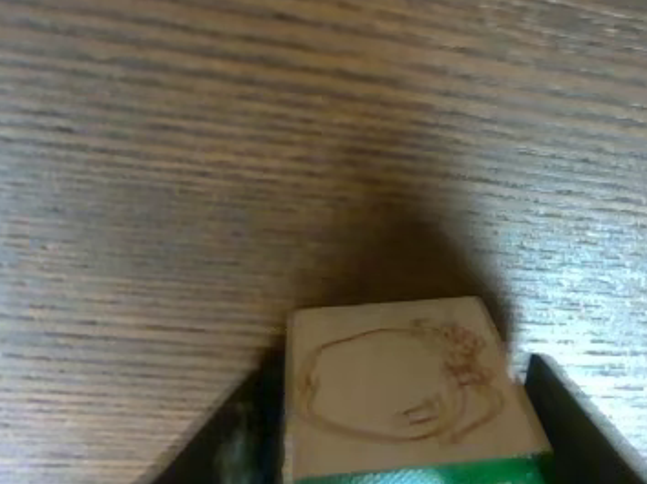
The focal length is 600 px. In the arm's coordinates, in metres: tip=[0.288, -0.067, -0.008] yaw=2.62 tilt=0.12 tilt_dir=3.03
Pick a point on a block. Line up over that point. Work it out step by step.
Block: at (413, 433)
Where the gripper would land: (373, 381)
Error right in the image ≈ 0.002 m
Error up in the image ≈ 0.012 m, after correcting for the viewing angle (in raw pixels, the point is below the landing spot)
Image right, in the arm's axes = (cos(yaw), sin(yaw)) = (cos(2.62), sin(2.62)) = (-0.867, 0.498)
Image up, in the arm's axes = (-sin(yaw), cos(yaw)) = (-0.498, -0.867)
Move = error right · image right + error up · image up = 0.002 · (-0.867, 0.498) + 0.012 · (-0.498, -0.867) = (-0.008, -0.009) m
Goal = tip + move = (0.288, -0.067) + (-0.008, -0.009) = (0.280, -0.076) m
Distance to move = √((-0.008)² + (-0.009)²) = 0.012 m
Already lined up (within 0.02 m)? 0.012 < 0.02, so yes
